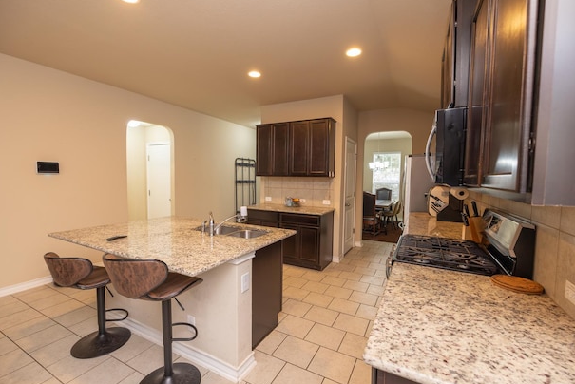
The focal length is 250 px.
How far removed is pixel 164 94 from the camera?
166 inches

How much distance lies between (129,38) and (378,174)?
25.6 ft

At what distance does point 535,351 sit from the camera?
73cm

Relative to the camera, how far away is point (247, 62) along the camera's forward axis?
2978mm

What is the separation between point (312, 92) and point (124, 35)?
248 cm

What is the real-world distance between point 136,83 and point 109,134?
875mm

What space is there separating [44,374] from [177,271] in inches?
57.3

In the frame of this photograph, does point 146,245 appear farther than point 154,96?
No

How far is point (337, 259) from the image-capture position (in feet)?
14.0

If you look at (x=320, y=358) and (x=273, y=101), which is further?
(x=273, y=101)

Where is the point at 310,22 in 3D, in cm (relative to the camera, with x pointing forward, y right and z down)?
(220, 19, -145)

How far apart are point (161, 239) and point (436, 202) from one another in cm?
311

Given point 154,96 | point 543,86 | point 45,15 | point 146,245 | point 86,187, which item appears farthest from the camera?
point 154,96

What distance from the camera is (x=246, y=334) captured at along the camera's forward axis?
1.86m

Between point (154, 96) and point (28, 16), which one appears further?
point (154, 96)

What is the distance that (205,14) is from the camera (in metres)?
2.12

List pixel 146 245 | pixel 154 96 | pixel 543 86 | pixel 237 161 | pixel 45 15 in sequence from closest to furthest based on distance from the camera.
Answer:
pixel 543 86
pixel 146 245
pixel 45 15
pixel 154 96
pixel 237 161

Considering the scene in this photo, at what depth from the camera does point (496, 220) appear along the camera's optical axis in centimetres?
152

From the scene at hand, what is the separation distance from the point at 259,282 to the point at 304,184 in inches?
103

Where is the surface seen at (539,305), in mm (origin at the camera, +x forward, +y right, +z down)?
(986, 984, 445)

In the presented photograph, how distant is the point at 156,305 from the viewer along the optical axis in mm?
2112

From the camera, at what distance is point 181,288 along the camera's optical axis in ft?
5.26

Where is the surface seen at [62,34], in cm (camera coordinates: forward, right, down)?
(247, -217, -151)
